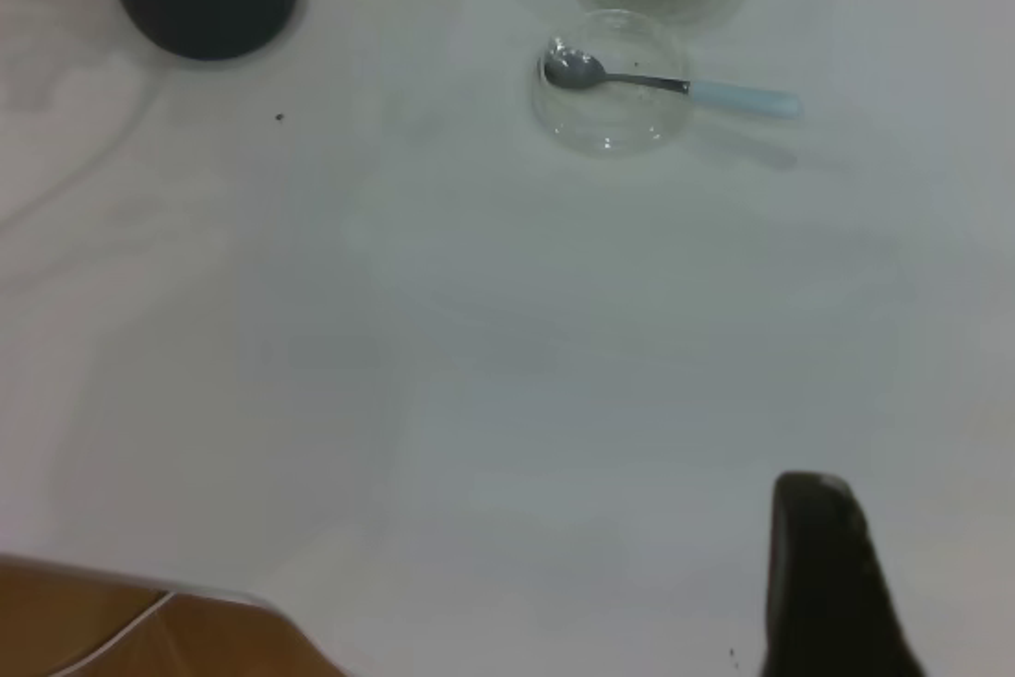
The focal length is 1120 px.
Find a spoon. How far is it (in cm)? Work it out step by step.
Pixel: (573, 69)
Edges: (543, 60), (791, 117)
Size in pixels = sqrt((791 - 543)^2 + (117 - 60)^2) = 254 px
Actual size: about 13.3 cm
Distance from the camera = focal length * actual size / size in pixels = 1120 * 13.3 / 254 = 58.6 cm
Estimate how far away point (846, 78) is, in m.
0.58
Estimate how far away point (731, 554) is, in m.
0.46
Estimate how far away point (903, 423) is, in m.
0.49
